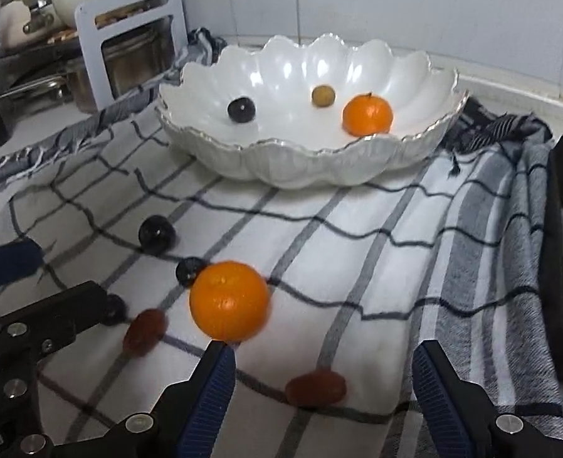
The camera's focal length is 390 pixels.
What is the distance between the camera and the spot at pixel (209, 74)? 403 mm or so.
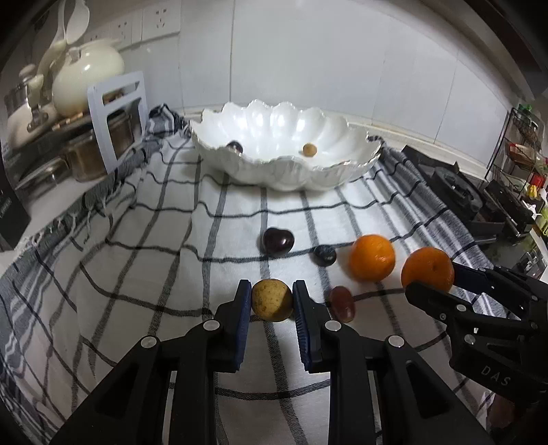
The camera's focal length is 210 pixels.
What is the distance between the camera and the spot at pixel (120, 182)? 252 mm or so.
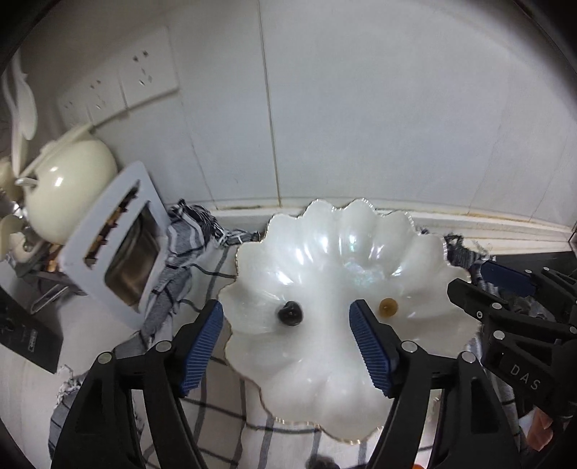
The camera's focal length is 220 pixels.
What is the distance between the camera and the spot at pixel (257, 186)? 312 mm or so.
